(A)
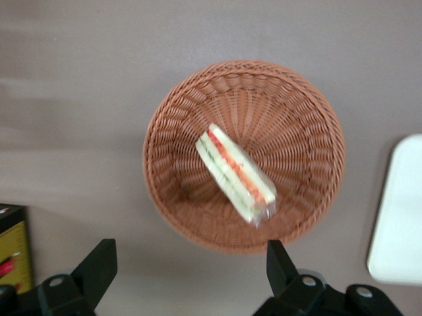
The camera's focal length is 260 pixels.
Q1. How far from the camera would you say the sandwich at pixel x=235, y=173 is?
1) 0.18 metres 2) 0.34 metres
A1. 2

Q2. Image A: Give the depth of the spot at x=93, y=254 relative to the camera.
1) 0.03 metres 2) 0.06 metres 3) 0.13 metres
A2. 3

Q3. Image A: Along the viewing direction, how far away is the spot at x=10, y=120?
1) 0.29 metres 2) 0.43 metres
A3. 2

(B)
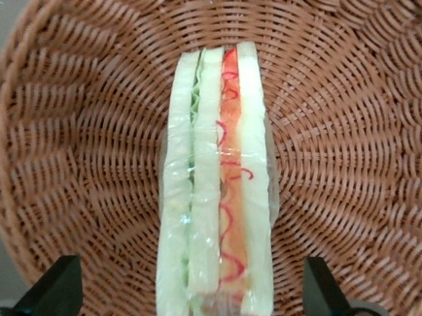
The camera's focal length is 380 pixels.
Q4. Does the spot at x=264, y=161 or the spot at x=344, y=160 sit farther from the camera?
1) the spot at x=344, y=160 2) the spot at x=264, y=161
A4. 1

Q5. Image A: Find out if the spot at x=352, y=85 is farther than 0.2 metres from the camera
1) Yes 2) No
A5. 1

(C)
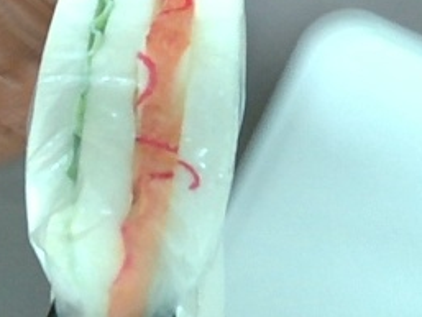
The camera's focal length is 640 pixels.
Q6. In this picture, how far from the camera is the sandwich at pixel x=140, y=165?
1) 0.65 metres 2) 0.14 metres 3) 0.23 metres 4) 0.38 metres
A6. 2

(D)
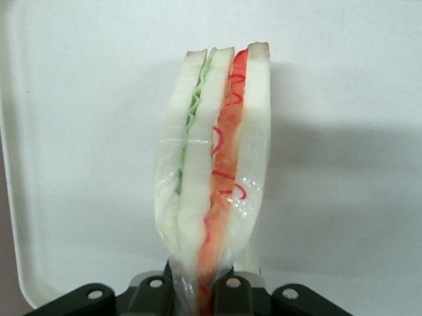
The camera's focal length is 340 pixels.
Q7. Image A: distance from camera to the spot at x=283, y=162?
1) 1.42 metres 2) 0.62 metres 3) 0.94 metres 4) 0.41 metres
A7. 4

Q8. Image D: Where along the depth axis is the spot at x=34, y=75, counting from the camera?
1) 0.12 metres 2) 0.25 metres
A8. 2

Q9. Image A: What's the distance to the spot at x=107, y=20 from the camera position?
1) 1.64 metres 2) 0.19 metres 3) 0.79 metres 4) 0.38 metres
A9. 4

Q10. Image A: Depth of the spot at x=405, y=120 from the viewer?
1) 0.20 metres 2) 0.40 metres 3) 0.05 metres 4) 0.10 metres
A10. 2

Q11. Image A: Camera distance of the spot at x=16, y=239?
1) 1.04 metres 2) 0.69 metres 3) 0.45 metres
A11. 3

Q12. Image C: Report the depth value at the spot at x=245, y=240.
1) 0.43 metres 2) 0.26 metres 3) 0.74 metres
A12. 1

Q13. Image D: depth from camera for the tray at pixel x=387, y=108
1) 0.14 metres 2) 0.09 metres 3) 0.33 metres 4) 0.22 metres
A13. 4

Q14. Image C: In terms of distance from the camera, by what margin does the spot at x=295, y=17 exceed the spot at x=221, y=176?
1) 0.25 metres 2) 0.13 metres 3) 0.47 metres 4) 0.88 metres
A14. 1

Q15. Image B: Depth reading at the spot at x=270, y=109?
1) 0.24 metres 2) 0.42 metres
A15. 1

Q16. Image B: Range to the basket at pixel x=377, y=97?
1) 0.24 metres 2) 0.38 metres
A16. 1

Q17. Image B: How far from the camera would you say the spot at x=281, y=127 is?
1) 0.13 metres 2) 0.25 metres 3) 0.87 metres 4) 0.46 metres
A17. 2

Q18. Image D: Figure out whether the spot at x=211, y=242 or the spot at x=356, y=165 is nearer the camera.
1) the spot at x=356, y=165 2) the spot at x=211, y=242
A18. 2

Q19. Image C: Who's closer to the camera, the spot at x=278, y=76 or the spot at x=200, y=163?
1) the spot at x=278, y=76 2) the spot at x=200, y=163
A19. 2

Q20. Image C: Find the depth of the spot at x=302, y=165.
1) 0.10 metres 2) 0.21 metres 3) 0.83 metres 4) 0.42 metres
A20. 4

